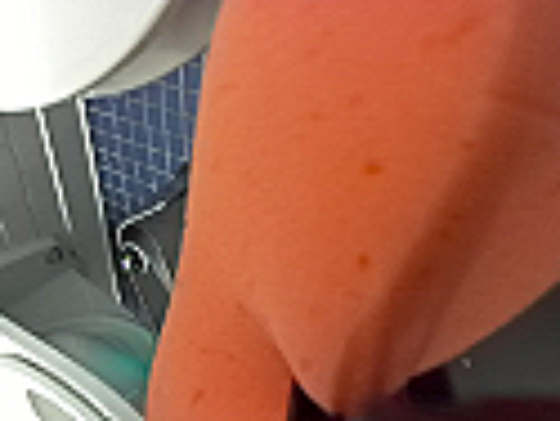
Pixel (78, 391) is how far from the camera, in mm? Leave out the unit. 626
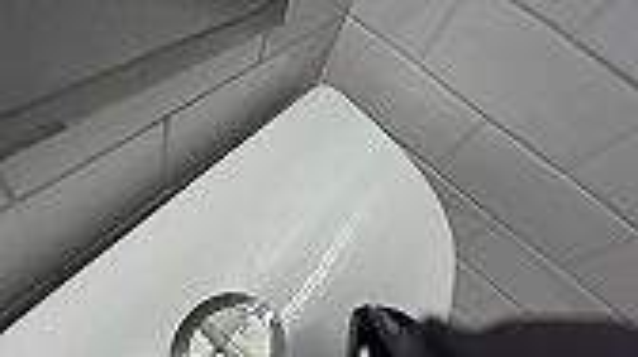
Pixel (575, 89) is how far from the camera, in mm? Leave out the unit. 293
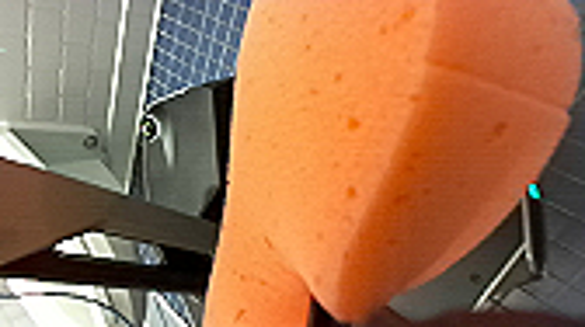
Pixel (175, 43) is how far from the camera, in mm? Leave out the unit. 973
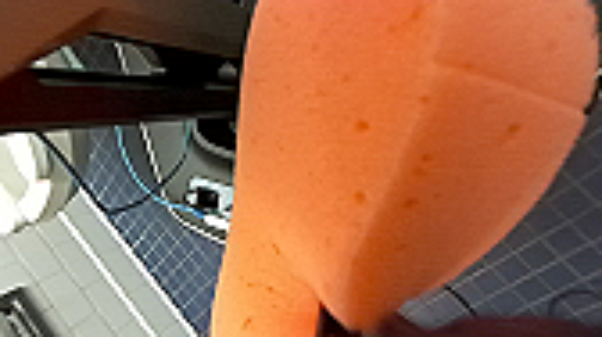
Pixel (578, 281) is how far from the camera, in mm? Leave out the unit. 589
